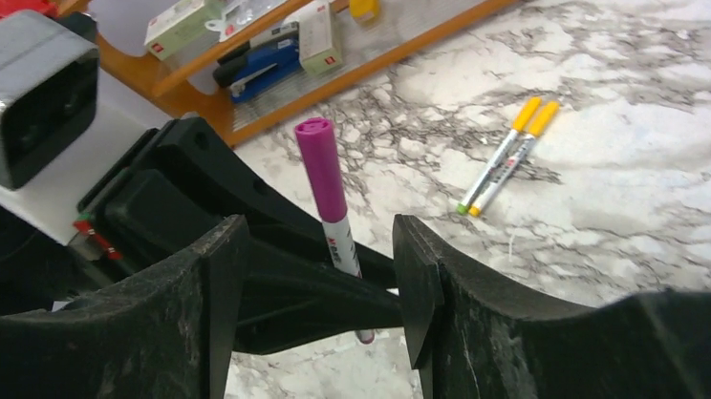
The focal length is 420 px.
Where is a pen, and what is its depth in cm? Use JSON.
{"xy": [532, 103], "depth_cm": 42.7}
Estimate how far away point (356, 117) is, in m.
0.56
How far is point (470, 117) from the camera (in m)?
0.47
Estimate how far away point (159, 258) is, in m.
0.15
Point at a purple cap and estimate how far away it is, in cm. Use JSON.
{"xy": [315, 129], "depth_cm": 12.8}
